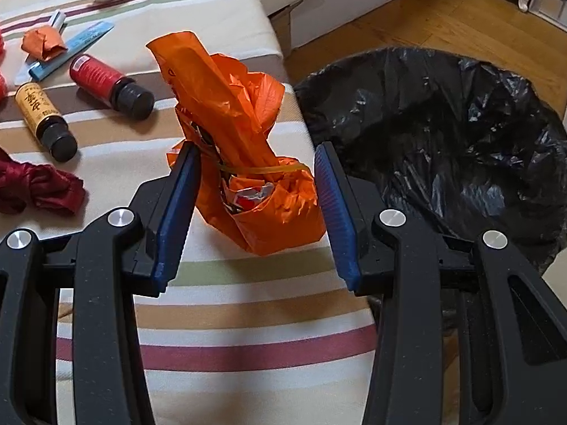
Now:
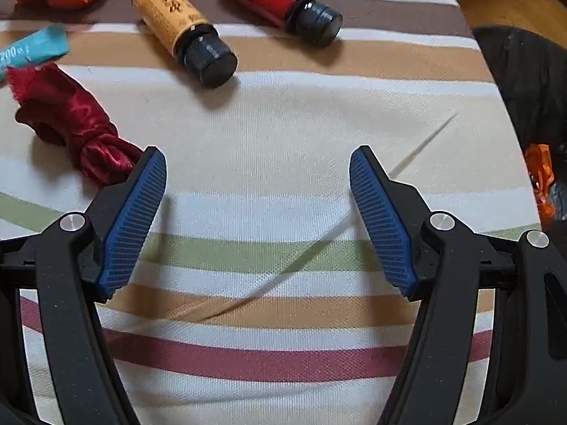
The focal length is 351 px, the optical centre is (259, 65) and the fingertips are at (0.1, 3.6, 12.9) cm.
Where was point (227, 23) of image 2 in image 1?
[79, 111]
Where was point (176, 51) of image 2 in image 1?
[39, 138]
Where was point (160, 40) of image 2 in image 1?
[31, 130]
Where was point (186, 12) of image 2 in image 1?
[41, 109]
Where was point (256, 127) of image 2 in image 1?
[89, 188]
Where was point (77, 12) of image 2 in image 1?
out of view
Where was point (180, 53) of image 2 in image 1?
[41, 139]
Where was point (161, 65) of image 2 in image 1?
[36, 149]
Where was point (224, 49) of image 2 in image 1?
[65, 133]
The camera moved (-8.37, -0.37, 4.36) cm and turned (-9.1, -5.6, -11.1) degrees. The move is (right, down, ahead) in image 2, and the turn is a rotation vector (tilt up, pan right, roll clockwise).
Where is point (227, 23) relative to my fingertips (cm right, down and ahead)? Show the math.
In image 1: (79, 111)
Lens distortion: too large to triangulate
Estimated depth ≈ 18.1 cm
Right of the camera = (x - centre x) * depth / focal length = (227 - 259) * 18.1 / 351 = -1.7 cm
Down from the camera = (y - centre y) * depth / focal length = (23 - 65) * 18.1 / 351 = -2.2 cm
From the fingertips = (right, down, depth) - fingertips = (-1.7, -2.2, 18.1) - (0.1, 3.6, 12.9) = (-1.8, -5.8, 5.2) cm
Between the fingers? no
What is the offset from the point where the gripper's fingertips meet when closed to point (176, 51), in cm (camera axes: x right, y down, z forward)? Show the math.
In image 1: (39, 138)
Lens distortion: too large to triangulate
Estimated depth ≈ 15.2 cm
Right of the camera = (x - centre x) * depth / focal length = (176 - 259) * 15.2 / 351 = -3.6 cm
Down from the camera = (y - centre y) * depth / focal length = (51 - 65) * 15.2 / 351 = -0.6 cm
From the fingertips = (right, down, depth) - fingertips = (-3.6, -0.6, 15.2) - (0.1, 3.6, 12.9) = (-3.7, -4.2, 2.3) cm
Between the fingers? no
